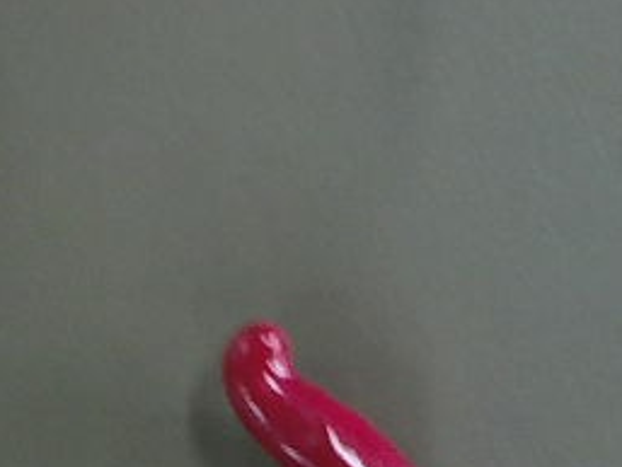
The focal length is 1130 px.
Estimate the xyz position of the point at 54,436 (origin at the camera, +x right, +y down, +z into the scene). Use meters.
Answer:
(-0.046, 0.037, 0.203)

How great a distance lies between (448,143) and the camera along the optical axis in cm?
21.3

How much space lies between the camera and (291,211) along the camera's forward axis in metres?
0.209

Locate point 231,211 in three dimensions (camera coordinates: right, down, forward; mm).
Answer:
(-15, -4, 208)

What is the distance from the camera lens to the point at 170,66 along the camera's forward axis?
0.207 meters

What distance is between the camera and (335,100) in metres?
0.211

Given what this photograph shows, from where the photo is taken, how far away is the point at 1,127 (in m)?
0.204

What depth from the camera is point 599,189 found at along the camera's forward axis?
8.43 inches

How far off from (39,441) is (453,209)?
8.7 cm

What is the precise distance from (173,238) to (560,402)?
0.250 feet

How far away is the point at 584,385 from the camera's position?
0.213 meters

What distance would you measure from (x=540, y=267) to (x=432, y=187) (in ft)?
0.080

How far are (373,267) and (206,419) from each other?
0.136ft

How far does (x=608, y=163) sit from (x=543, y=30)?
27 millimetres

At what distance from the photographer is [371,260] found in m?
0.211

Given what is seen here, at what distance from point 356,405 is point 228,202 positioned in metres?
0.044

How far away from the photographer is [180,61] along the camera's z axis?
0.681 ft

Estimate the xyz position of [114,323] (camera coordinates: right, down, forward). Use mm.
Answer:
(-36, 16, 204)
